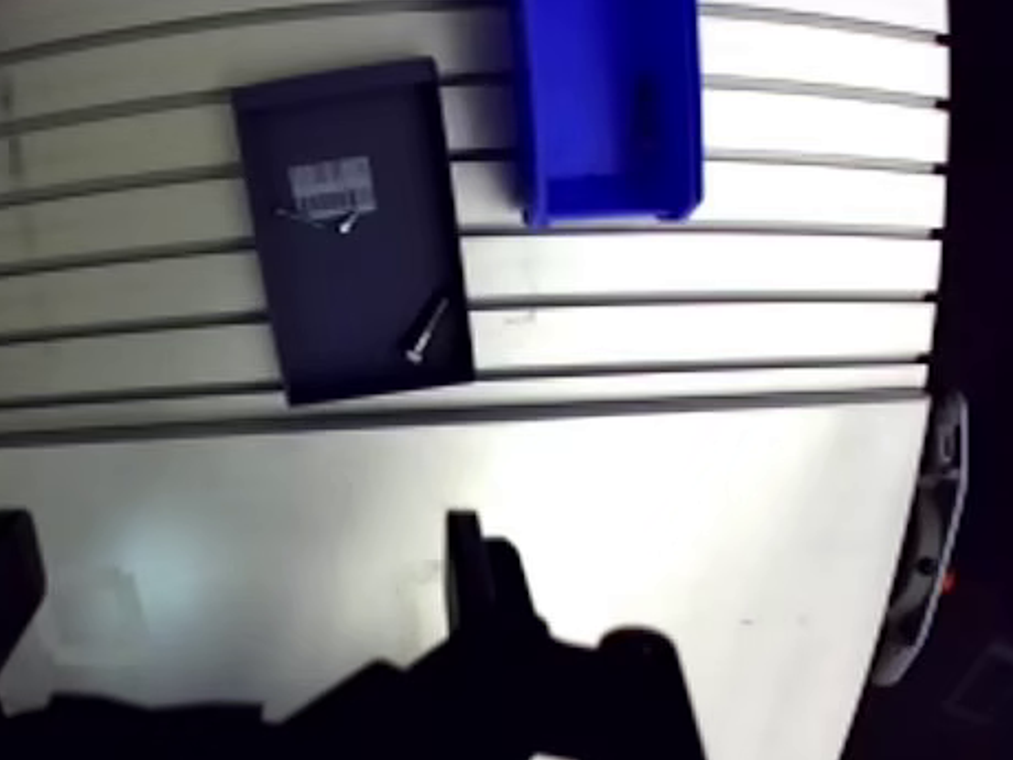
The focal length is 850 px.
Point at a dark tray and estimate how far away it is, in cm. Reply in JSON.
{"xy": [342, 139], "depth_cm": 51.2}
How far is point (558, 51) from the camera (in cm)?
49.3
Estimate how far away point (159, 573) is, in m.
0.63
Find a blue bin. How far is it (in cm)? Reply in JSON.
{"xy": [608, 45], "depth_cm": 49.0}
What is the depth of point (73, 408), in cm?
59.0
